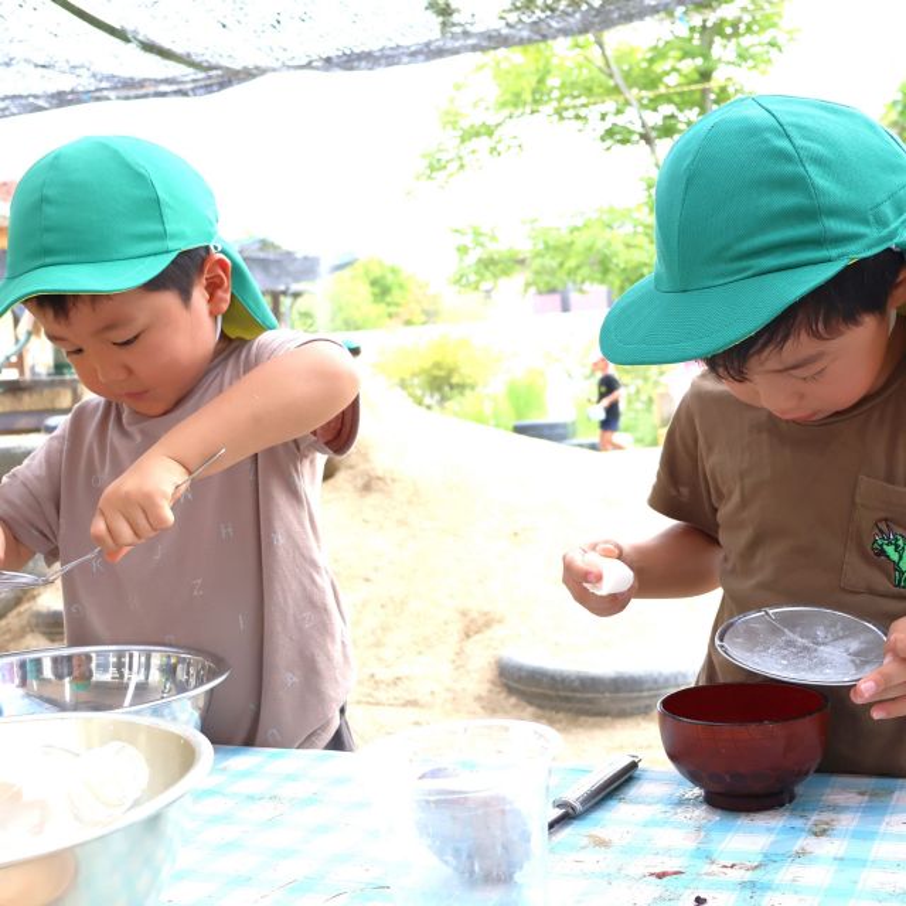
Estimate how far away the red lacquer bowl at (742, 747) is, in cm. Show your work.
Edge pixels: (660, 739), (825, 739)
Physical size ~ 13.7 cm
Apparent size = 825 - 660 = 165 px
Focal length ~ 1140 px
Depth = focal length * physical size / apparent size = 1140 * 13.7 / 165 = 94.7 cm
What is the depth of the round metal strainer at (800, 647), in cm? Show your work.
Edge pixels: (714, 637), (884, 653)
Physical size ~ 16.4 cm
Apparent size = sqrt((884 - 714)**2 + (653 - 637)**2) = 171 px
Depth = focal length * physical size / apparent size = 1140 * 16.4 / 171 = 109.3 cm
